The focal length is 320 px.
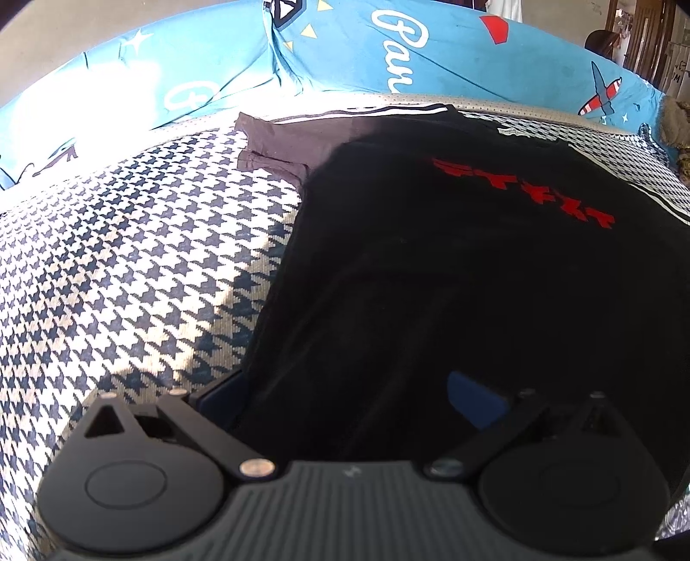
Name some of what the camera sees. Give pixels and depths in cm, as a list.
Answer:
- houndstooth sofa cover [130, 259]: 21.4 cm
- black T-shirt [453, 268]: 20.6 cm
- blue printed backrest [345, 48]: 33.1 cm

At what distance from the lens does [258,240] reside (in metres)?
0.23

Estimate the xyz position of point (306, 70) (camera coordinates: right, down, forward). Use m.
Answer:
(-0.058, -0.294, 0.336)

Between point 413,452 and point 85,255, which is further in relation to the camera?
point 85,255

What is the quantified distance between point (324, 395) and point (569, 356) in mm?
153

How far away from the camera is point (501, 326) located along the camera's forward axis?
0.18 metres

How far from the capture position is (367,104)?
1.168 feet

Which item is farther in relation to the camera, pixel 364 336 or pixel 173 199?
pixel 173 199

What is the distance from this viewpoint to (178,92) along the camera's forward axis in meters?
0.31

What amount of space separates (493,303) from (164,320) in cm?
21.4

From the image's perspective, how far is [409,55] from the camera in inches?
13.88

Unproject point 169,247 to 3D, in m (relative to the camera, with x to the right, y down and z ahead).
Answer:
(-0.143, -0.040, 0.221)

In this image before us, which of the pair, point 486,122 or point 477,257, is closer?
point 477,257

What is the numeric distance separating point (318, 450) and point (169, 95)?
1.438ft

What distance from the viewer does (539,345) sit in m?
0.17

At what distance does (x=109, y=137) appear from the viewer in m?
0.31

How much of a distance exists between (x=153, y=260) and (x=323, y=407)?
0.17m

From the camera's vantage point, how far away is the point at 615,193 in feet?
0.94
